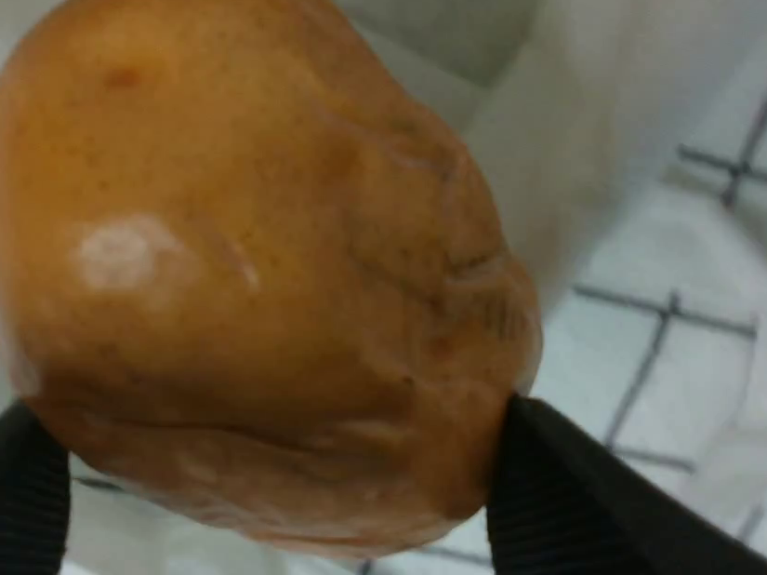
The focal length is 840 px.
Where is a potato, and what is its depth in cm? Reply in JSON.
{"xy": [240, 259], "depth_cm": 8.4}
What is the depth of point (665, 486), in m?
0.214
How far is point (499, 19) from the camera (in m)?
0.181
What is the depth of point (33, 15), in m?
0.180
